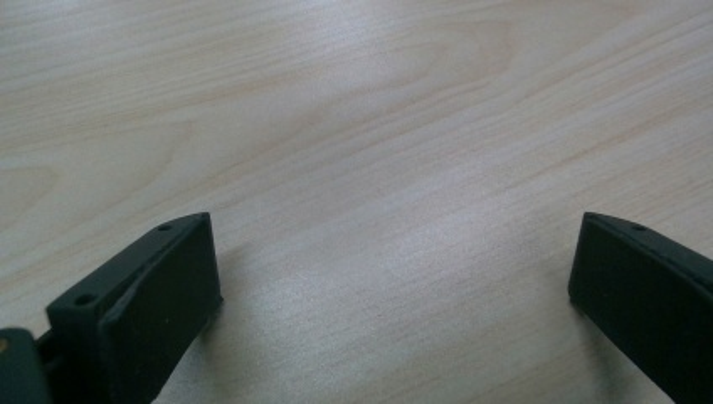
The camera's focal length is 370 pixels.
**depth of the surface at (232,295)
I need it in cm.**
10.3 centimeters

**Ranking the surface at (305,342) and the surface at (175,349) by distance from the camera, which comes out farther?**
the surface at (305,342)

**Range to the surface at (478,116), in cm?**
13.2 centimeters

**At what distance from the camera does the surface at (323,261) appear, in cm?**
10.8 centimeters

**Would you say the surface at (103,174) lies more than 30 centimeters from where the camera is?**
no

